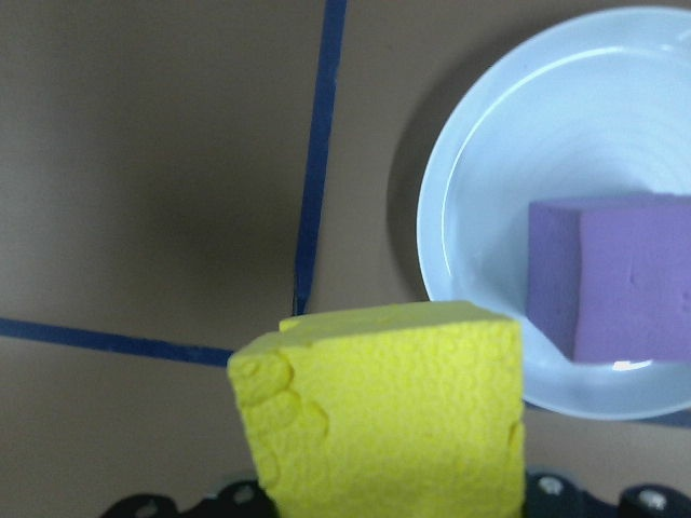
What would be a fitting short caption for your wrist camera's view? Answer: Yellow foam block held near a plate
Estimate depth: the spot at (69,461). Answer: 0.280 m.
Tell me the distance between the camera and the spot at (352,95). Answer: 0.244 m.
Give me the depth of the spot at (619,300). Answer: 0.194 m.
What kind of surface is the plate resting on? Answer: A brownish surface with blue tape lines
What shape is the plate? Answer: Round
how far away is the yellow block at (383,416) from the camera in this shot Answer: 0.108 m.
